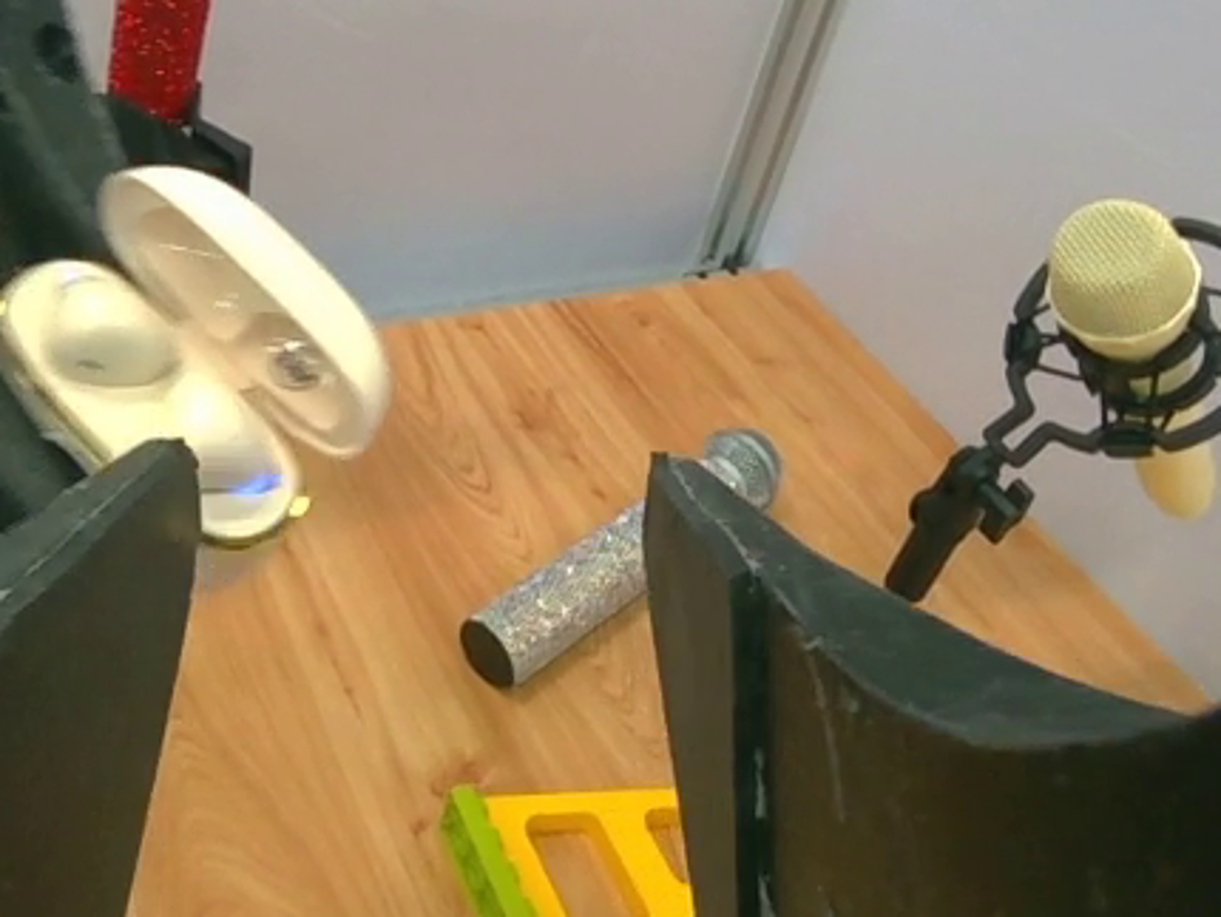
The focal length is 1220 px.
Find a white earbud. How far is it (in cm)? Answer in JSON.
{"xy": [112, 339], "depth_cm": 16.5}
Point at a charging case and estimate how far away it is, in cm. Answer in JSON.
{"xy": [279, 353], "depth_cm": 17.1}
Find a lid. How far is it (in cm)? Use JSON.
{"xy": [231, 273], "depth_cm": 17.2}
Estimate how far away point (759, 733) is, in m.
0.094
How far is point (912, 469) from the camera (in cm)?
78.1
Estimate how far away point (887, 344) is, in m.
0.860
